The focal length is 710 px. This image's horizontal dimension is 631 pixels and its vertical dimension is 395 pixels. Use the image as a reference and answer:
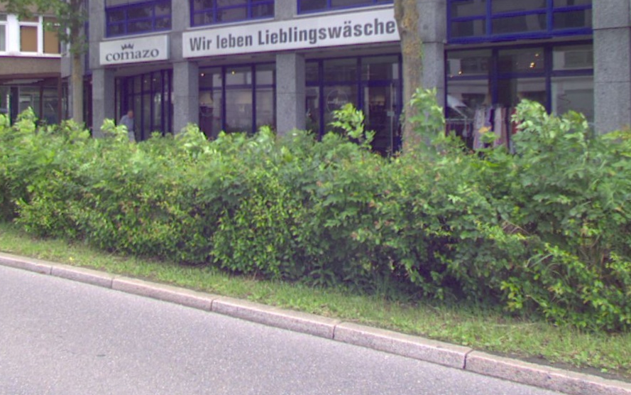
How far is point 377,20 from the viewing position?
16177mm

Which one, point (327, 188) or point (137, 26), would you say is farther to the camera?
point (137, 26)

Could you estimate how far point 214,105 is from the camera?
27.4 metres

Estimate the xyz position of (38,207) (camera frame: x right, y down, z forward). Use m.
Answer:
(-3.21, 0.14, 7.95)

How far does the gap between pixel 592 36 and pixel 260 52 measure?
25.2ft

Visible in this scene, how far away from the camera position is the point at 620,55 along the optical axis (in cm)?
1384

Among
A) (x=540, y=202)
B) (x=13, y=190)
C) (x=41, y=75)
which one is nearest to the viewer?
(x=540, y=202)

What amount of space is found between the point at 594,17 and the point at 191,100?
1057 centimetres

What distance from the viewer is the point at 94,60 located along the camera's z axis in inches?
864

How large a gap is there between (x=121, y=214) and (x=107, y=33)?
52.8 feet

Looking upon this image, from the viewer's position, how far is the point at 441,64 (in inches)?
625

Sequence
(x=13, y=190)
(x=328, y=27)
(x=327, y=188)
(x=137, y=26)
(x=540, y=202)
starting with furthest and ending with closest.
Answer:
1. (x=137, y=26)
2. (x=328, y=27)
3. (x=13, y=190)
4. (x=327, y=188)
5. (x=540, y=202)

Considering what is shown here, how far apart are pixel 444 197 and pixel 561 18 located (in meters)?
11.0

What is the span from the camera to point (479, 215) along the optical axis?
520 cm

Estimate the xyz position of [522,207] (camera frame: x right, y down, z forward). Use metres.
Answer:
(1.42, 0.05, 5.24)

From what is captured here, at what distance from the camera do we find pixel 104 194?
7.80 m

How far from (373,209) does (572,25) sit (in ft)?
35.6

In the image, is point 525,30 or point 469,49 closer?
point 525,30

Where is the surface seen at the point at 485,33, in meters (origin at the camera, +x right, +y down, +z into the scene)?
(3.64, -3.49, 15.70)

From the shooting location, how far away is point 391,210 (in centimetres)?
540

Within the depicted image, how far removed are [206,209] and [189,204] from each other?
185mm

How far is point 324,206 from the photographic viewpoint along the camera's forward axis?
5.98 m
